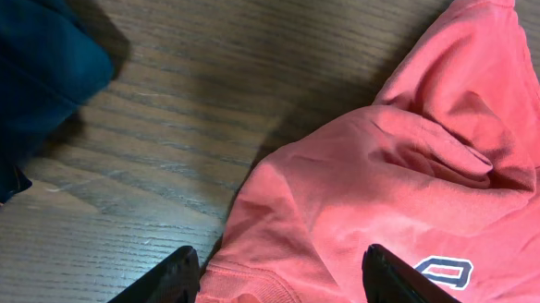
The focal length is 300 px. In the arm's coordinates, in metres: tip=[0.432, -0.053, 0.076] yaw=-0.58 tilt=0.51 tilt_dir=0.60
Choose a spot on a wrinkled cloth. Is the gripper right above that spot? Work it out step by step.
Wrinkled cloth: at (48, 66)
Spot straight below the gripper: (251, 214)
Error right in the picture ≈ -0.088 m
Error up in the picture ≈ 0.070 m
Picture right, in the arm's axes = (cos(yaw), sin(yaw)) = (cos(-0.58), sin(-0.58)) = (0.836, -0.548)
Picture up, in the arm's axes = (-sin(yaw), cos(yaw)) = (0.548, 0.836)
Move = error right × picture right + error up × picture up = -0.088 × (0.836, -0.548) + 0.070 × (0.548, 0.836) = (-0.035, 0.107) m
Goal = tip + move = (0.432, -0.053) + (-0.035, 0.107) = (0.397, 0.054) m
Distance to move = √((-0.035)² + 0.107²) = 0.113 m
Lined up (within 0.02 m)? 0.113 ≥ 0.02, so no
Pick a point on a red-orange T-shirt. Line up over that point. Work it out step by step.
Red-orange T-shirt: at (432, 176)
Spot straight below the gripper: (251, 214)
Error right in the picture ≈ 0.090 m
Error up in the picture ≈ 0.024 m
Picture right, in the arm's axes = (cos(yaw), sin(yaw)) = (cos(-0.58), sin(-0.58)) = (0.836, -0.548)
Picture up, in the arm's axes = (-sin(yaw), cos(yaw)) = (0.548, 0.836)
Move = error right × picture right + error up × picture up = 0.090 × (0.836, -0.548) + 0.024 × (0.548, 0.836) = (0.088, -0.029) m
Goal = tip + move = (0.432, -0.053) + (0.088, -0.029) = (0.520, -0.082) m
Distance to move = √(0.088² + (-0.029)²) = 0.093 m
Lined up to begin with (within 0.02 m)? 0.093 ≥ 0.02, so no
